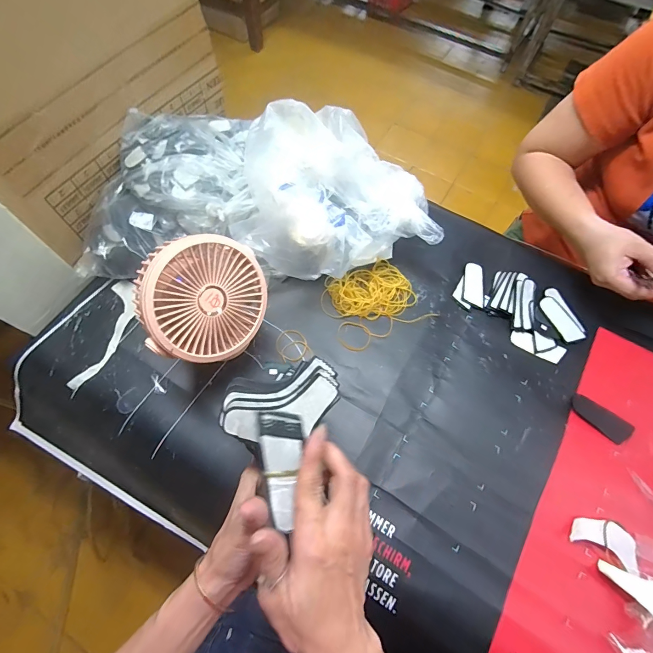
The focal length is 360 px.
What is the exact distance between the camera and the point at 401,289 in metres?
0.50

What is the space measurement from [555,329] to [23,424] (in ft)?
2.40

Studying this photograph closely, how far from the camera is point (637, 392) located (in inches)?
17.92

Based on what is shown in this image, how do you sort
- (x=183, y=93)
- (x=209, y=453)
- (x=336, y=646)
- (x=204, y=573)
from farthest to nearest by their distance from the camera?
(x=183, y=93) → (x=209, y=453) → (x=204, y=573) → (x=336, y=646)

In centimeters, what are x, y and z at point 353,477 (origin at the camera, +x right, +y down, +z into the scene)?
(2.0, 11.4, 27.2)

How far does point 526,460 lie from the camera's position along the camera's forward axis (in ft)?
1.36

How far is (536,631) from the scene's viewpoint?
350 mm

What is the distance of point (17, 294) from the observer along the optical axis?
436 mm

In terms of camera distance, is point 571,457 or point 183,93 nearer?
point 571,457

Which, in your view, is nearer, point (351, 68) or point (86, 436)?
point (86, 436)

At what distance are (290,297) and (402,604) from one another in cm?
37.3

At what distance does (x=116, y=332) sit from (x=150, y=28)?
382mm

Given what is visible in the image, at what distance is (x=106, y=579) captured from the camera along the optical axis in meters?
0.94

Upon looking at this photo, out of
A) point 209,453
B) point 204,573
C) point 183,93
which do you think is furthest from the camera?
point 183,93

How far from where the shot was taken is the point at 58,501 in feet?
3.27

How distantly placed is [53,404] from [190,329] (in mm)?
261

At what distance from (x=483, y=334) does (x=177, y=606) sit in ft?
1.45

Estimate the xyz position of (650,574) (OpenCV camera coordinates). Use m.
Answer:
(0.336, 0.257, 0.374)

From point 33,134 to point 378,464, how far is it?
529 mm

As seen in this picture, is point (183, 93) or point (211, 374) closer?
point (211, 374)

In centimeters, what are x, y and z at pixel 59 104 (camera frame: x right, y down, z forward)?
(-29.9, -25.0, 40.5)

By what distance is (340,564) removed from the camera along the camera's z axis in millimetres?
248

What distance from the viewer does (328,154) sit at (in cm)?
44.7
